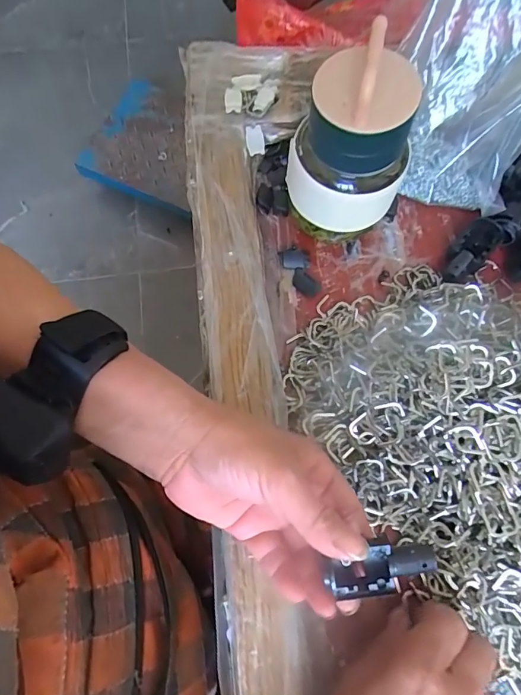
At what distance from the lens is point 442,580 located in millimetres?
263

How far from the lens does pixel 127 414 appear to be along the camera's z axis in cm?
22.1

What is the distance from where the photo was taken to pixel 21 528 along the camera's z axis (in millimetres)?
230

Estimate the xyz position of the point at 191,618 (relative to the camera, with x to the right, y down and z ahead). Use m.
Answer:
(-0.049, 0.193, 0.315)

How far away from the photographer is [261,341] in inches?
11.74

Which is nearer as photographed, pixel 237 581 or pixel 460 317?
pixel 237 581

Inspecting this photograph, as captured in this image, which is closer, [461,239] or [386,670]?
[386,670]

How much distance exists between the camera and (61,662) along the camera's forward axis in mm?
207

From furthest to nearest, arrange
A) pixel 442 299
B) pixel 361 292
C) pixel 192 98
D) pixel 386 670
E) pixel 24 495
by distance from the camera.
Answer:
pixel 192 98
pixel 361 292
pixel 442 299
pixel 24 495
pixel 386 670

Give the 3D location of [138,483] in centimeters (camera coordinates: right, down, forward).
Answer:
(-10.0, 11.1, 36.0)

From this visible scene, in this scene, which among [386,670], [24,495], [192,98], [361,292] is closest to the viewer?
[386,670]

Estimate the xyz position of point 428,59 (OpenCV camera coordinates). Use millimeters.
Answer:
(112, -192, 294)

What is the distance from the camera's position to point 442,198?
351mm

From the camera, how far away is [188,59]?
383mm

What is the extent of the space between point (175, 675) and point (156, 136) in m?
1.224

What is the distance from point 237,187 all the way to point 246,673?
1.031ft

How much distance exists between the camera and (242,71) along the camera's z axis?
37.5cm

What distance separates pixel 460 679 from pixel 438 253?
0.886 feet

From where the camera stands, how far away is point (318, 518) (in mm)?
202

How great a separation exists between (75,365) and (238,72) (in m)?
0.299

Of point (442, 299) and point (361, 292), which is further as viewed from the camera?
point (361, 292)

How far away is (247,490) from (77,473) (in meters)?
0.144

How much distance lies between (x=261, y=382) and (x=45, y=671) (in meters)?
0.182
